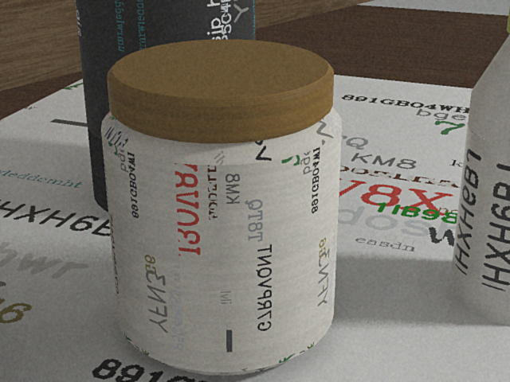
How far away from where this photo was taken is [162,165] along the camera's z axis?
0.840 feet

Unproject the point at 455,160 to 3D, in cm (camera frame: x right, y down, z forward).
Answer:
(11.8, -1.8, 47.8)

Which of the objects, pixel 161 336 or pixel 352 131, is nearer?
pixel 161 336

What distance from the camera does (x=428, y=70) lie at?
345.3 centimetres

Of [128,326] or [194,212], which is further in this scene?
[128,326]

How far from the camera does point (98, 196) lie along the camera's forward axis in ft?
1.379

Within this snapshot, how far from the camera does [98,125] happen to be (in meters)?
0.397

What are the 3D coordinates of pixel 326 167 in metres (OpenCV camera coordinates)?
(0.024, -0.008, 0.273)

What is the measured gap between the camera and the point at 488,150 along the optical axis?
30.2 centimetres

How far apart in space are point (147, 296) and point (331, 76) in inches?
3.89

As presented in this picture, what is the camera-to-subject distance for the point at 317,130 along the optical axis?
0.270m

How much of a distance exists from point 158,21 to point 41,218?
121 millimetres

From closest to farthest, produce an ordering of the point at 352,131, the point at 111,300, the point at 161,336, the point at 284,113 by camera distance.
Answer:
1. the point at 284,113
2. the point at 161,336
3. the point at 111,300
4. the point at 352,131

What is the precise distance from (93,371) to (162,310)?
1.55 inches

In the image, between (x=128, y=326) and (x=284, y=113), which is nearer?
(x=284, y=113)

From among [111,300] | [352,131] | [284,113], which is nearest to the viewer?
[284,113]

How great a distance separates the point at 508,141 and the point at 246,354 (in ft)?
0.399

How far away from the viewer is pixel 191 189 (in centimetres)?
25.6

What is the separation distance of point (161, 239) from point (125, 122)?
0.041m

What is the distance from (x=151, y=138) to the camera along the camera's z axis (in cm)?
26.1

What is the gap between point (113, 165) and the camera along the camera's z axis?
0.896 ft

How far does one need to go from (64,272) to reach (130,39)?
0.109 m

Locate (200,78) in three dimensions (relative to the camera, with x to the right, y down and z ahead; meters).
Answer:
(-0.018, -0.037, 0.268)
